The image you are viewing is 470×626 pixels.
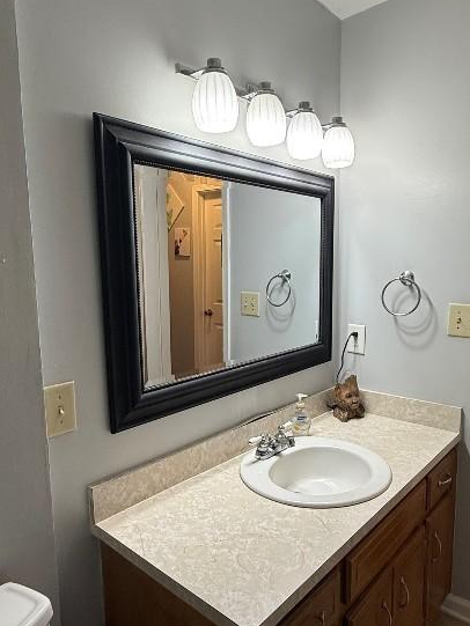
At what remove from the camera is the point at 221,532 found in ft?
3.48

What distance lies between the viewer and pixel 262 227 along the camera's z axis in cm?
157

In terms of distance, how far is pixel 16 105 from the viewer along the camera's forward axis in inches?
36.1

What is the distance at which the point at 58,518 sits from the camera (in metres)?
1.07

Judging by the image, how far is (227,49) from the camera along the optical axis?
4.52ft

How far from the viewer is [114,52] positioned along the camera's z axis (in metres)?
1.11

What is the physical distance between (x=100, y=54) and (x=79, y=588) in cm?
131

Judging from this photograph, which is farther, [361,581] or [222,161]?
[222,161]

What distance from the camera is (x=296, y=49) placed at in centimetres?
163

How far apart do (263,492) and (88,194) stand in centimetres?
90

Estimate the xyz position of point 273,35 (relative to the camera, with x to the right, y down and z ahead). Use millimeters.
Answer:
(136, -950, 1535)

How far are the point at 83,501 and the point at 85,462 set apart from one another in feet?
0.33

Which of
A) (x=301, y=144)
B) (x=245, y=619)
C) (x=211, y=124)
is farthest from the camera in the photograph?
(x=301, y=144)

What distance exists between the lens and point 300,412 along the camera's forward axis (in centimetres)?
163

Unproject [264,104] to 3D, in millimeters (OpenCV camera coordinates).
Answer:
(93, -633, 1361)

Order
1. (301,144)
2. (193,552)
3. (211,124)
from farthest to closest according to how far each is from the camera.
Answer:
(301,144) > (211,124) > (193,552)

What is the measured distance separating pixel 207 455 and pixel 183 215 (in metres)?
0.73

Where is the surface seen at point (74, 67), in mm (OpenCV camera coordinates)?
(-363, -558, 1044)

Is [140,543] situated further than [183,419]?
No

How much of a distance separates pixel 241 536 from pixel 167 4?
139 cm

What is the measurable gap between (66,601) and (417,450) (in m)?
1.13

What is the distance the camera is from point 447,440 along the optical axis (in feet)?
5.07
